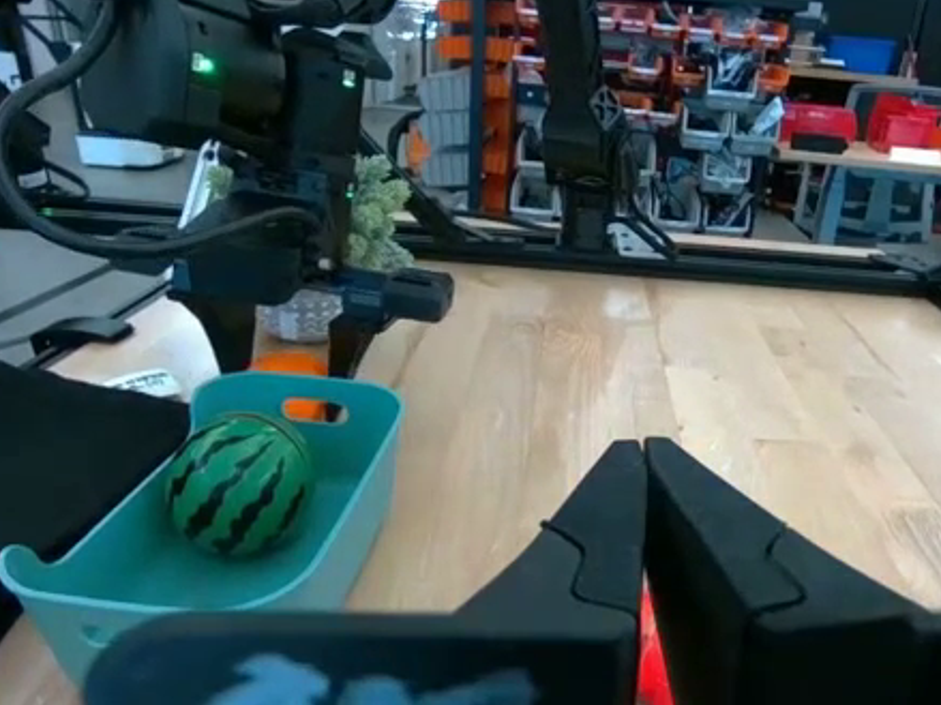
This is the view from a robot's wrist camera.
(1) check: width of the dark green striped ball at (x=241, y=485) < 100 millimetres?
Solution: Yes.
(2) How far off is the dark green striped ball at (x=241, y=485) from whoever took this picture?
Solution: 28.1 centimetres.
